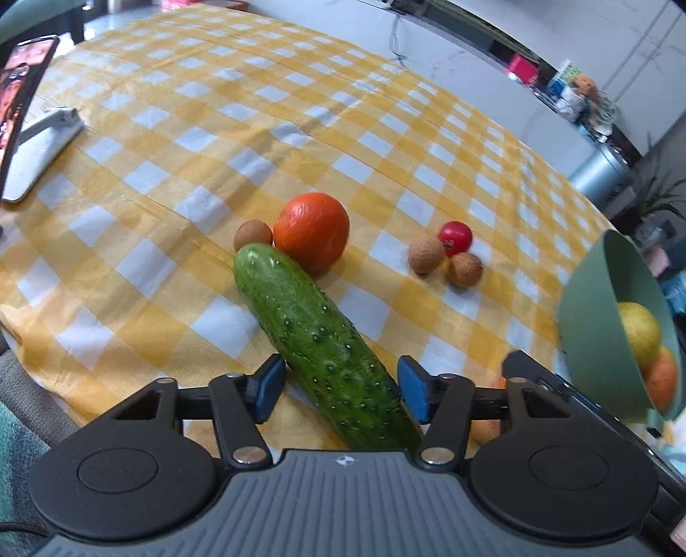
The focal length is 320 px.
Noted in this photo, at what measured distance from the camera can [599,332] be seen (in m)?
0.184

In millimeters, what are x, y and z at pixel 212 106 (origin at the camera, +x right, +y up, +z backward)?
(-126, 171, -251)

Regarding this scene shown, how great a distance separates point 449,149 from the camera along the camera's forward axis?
1.088 ft

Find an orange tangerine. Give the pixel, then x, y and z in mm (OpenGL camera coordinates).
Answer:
(312, 232), at (-17, 28, -165)

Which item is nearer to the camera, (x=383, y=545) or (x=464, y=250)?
(x=383, y=545)

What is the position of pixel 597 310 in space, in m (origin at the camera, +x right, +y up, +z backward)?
(0.193, -0.018, -0.187)

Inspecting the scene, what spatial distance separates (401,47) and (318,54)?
1.288m

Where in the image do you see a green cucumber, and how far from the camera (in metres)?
[317,339], 0.134 metres

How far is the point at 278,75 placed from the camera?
31.0cm

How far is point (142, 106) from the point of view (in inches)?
8.95

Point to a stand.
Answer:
(41, 152)

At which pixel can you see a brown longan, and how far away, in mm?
(253, 235), 178 mm

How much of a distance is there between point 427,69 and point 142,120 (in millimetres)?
1566

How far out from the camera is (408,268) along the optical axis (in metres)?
0.226

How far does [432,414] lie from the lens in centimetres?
9.9

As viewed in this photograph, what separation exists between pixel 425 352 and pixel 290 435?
9.8 cm

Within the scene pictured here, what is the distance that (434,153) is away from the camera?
1.039ft

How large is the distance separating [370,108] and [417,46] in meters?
1.387

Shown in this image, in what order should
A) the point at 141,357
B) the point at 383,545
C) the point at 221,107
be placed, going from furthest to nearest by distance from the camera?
the point at 221,107
the point at 141,357
the point at 383,545

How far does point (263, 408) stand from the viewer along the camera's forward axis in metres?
0.105

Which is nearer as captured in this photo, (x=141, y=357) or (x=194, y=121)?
(x=141, y=357)
